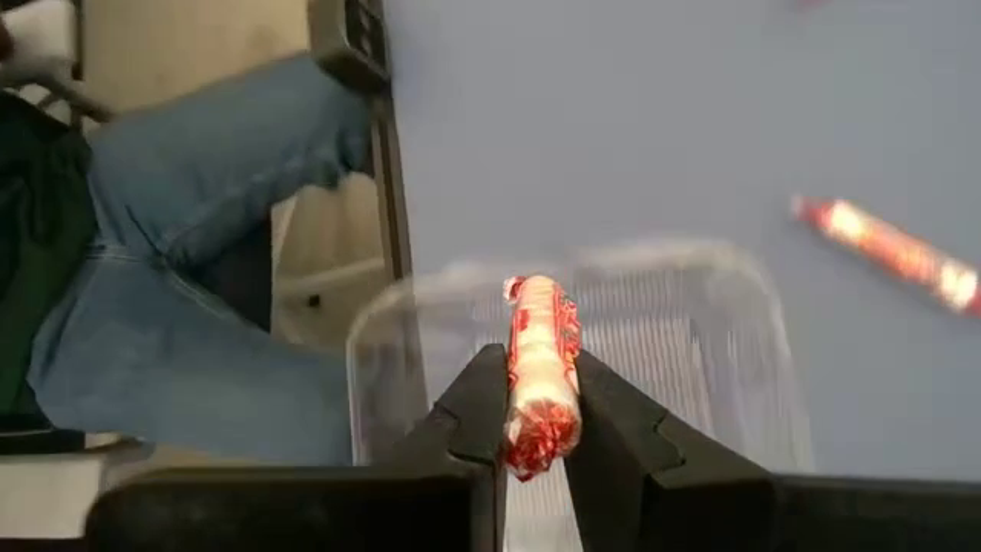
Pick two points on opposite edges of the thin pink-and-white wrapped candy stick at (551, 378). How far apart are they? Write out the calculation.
Actual size ≈ 1.2 cm
Opposite edges: (508, 378), (576, 378)
Size in pixels = 576 − 508 = 68 px
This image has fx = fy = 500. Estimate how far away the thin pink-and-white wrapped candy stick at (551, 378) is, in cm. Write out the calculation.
Distance from the camera = focal length × actual size / size in pixels = 500 × 1.2 / 68 = 8.8 cm
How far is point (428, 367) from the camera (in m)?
0.291
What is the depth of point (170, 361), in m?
0.597
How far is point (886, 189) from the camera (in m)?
0.226
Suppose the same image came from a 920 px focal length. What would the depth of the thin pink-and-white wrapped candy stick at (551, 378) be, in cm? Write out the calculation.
Distance from the camera = focal length × actual size / size in pixels = 920 × 1.2 / 68 = 16.2 cm
